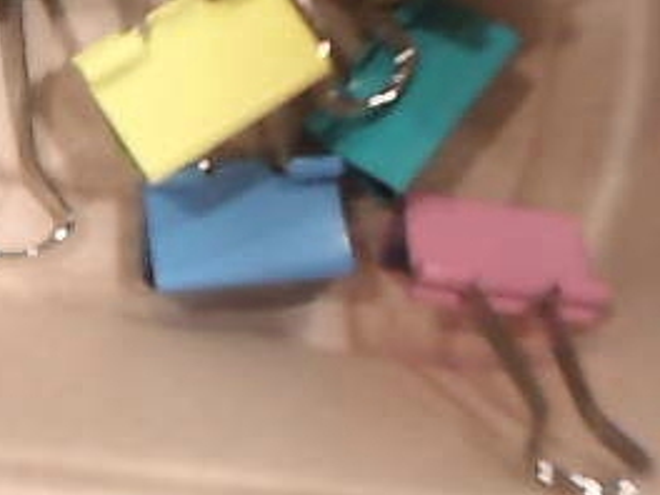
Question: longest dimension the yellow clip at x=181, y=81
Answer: 2.5 cm.

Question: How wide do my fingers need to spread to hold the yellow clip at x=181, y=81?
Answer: 1.6 cm.

